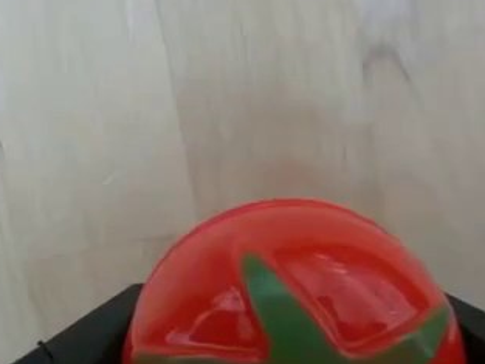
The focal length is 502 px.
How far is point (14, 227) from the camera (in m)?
0.128
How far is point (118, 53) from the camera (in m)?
0.122
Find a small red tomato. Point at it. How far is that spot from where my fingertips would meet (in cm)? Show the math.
Where the fingertips would meet: pixel (276, 301), depth ≈ 10.9 cm
Small red tomato: pixel (297, 348), depth ≈ 6.7 cm
Forward = object depth − fingertip depth = 6.7 − 10.9 = -4.2 cm
Right of the fingertips ≈ -0.1 cm
Down from the fingertips ≈ -0.1 cm
Total distance = √(forward² + right² + down²) = √((-4.2)² + (-0.1)² + (-0.1)²) = 4.2 cm
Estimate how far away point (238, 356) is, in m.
0.068
